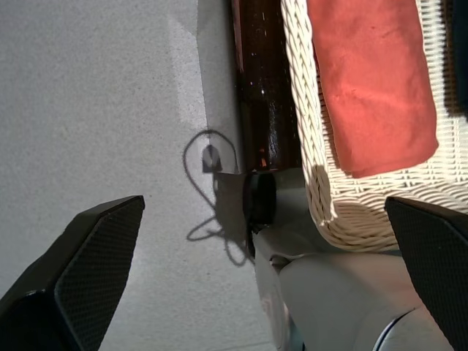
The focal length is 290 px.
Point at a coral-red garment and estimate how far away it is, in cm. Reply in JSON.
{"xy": [374, 80], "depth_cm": 23.8}
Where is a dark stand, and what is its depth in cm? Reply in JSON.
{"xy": [259, 88], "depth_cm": 25.7}
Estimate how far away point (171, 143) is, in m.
0.62
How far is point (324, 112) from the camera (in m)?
0.26
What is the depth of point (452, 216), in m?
0.08
